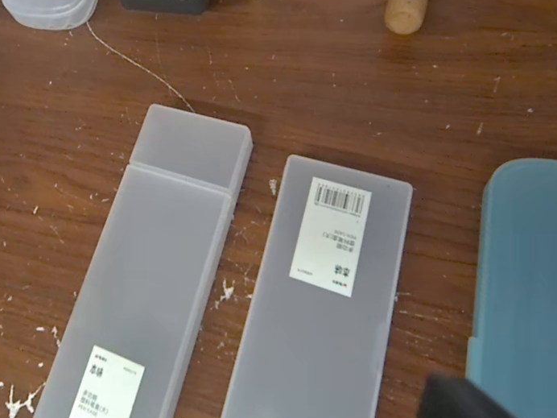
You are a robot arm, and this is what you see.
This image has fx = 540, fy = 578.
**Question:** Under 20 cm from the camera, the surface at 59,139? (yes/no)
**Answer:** no

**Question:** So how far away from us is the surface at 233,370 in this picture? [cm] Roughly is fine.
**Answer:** Depth: 32 cm.

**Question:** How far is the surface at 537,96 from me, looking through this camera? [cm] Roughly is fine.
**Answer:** Its depth is about 37 cm.

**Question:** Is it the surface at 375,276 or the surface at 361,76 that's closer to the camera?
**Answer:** The surface at 375,276 is the nearer one.

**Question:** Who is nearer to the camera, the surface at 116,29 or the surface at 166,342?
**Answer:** The surface at 166,342 is the nearer one.

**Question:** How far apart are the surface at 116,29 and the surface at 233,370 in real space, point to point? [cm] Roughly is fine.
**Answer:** It comes to 25 cm.

